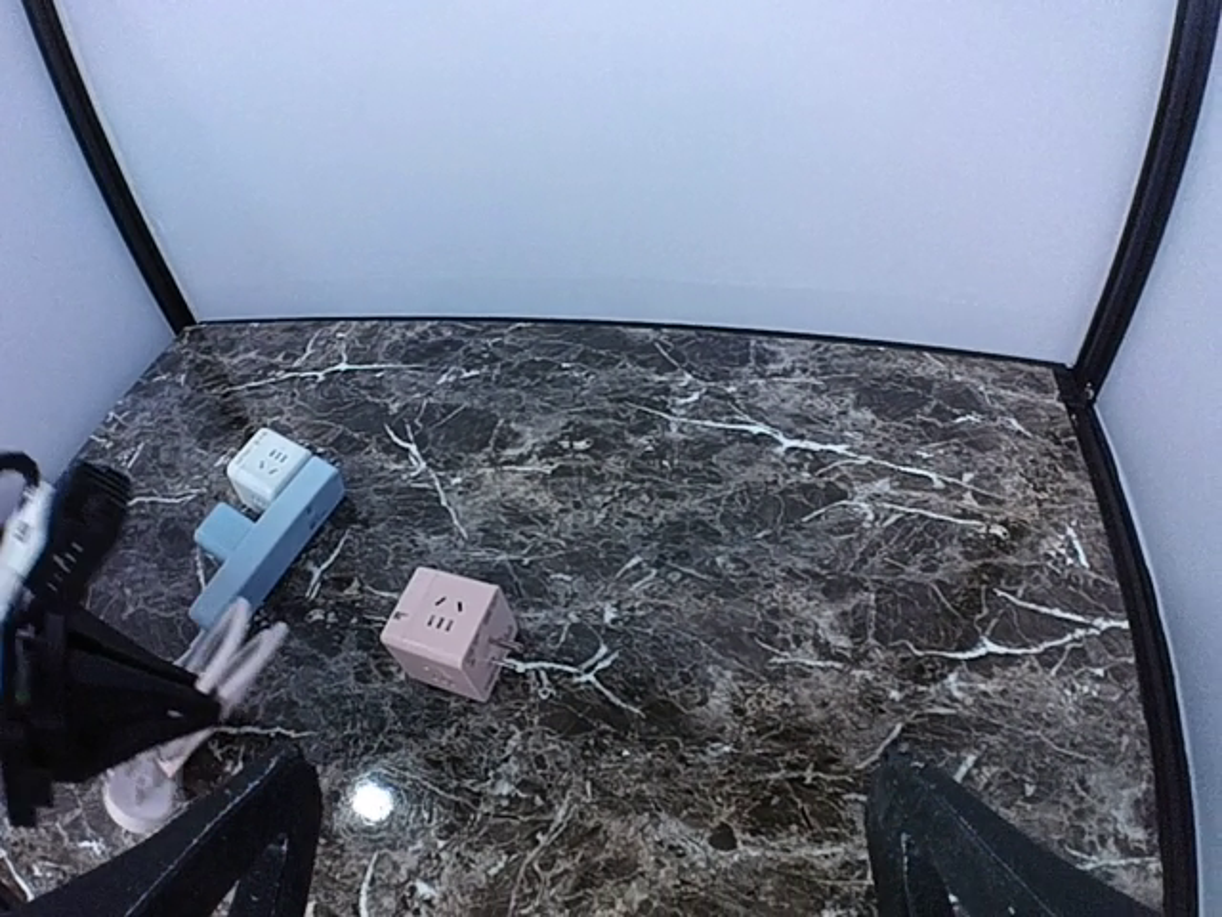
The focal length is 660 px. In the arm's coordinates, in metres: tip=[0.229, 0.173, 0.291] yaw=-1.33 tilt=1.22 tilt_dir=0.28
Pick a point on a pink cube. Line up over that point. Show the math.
Pink cube: at (451, 629)
Where the gripper would land: below the picture
Error right in the picture ≈ -0.112 m
Error up in the picture ≈ 0.163 m
Picture right, in the arm's axes = (cos(yaw), sin(yaw)) = (cos(-1.33), sin(-1.33)) = (0.238, -0.971)
Picture up, in the arm's axes = (-sin(yaw), cos(yaw)) = (0.971, 0.238)
Move = error right × picture right + error up × picture up = -0.112 × (0.238, -0.971) + 0.163 × (0.971, 0.238) = (0.132, 0.148) m
New position = tip + move = (0.229, 0.173) + (0.132, 0.148) = (0.361, 0.321) m
Length of the move = √(0.132² + 0.148²) = 0.198 m
Lined up already (within 0.02 m)? 0.198 ≥ 0.02, so no
